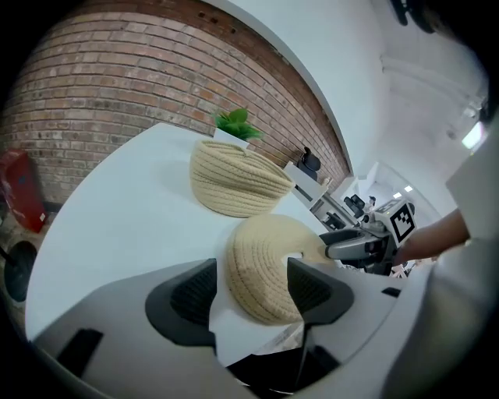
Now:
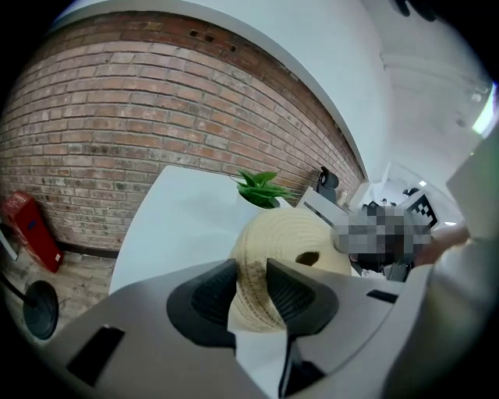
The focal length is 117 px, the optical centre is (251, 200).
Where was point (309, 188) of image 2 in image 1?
[290, 162]
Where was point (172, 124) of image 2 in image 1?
[171, 87]
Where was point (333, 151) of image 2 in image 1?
[318, 136]
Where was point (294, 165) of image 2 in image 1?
[278, 141]
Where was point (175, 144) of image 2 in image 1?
[170, 104]
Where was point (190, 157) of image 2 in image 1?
[182, 117]
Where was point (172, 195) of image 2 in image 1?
[163, 136]
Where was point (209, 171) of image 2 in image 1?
[197, 132]
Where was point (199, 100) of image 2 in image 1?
[197, 70]
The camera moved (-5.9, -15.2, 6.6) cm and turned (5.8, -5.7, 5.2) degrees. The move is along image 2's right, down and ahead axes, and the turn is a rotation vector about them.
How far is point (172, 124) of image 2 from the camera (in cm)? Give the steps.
Match in image 1: (171, 87)
Lens distortion: too large to triangulate
Depth by eye: about 41.0 cm
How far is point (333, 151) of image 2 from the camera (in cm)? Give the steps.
Match in image 1: (318, 136)
Lens distortion: too large to triangulate
Depth by eye: about 98.6 cm
